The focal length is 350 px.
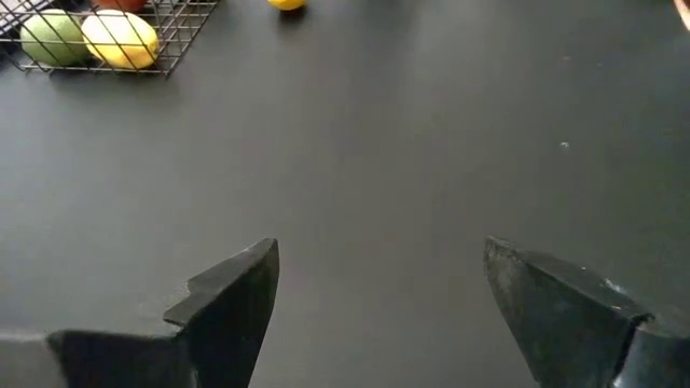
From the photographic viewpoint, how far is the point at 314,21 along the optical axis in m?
0.400

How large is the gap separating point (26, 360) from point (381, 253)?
0.194 meters

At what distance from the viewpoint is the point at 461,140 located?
0.919 feet

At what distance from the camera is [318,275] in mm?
214

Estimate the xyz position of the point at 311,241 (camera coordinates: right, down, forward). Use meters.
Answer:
(-0.024, 0.029, 0.228)

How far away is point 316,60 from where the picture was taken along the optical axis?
1.156 ft

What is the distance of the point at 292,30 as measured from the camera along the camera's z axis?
1.273 ft

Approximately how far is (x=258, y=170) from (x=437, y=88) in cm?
17.9

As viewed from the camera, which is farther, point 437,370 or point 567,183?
point 567,183

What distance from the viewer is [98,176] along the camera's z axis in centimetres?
26.6

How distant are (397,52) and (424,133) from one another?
0.397 feet

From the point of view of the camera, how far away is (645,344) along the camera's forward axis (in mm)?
55

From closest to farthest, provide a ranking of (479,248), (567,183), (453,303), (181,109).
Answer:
1. (453,303)
2. (479,248)
3. (567,183)
4. (181,109)

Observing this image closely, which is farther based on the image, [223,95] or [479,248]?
[223,95]

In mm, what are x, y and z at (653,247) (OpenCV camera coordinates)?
(194, 32, 219)

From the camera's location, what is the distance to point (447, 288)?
20.7 cm

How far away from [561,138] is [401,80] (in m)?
0.146

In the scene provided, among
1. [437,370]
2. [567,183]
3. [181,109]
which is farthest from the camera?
[181,109]

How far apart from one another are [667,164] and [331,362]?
28.4 cm

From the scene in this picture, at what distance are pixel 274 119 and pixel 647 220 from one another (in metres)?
0.285

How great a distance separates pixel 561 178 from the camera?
0.835 feet

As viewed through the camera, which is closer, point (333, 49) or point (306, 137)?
point (306, 137)

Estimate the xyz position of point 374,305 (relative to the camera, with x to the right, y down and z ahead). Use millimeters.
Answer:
(15, 62, 201)
